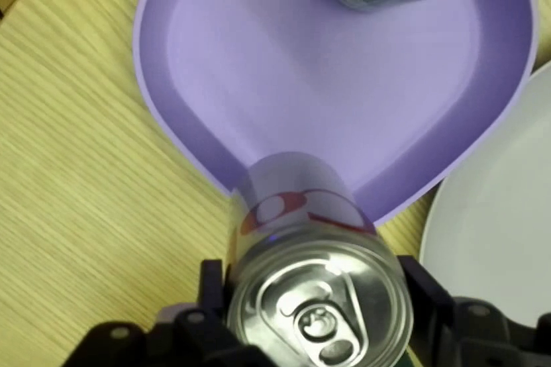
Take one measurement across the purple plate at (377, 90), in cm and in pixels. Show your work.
Real span ≈ 19.6 cm
Opposite edges: (151, 111), (505, 111)
Span in the image = 505 − 151 = 354 px
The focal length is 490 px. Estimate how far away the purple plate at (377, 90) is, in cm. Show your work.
Depth = focal length × real span / span in the image = 490 × 19.6 / 354 = 27.1 cm
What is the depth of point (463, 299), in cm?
13.0
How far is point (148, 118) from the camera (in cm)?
28.4
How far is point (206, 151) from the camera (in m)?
0.272
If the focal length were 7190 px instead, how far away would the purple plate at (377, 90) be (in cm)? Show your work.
Depth = focal length × real span / span in the image = 7190 × 19.6 / 354 = 398.1 cm
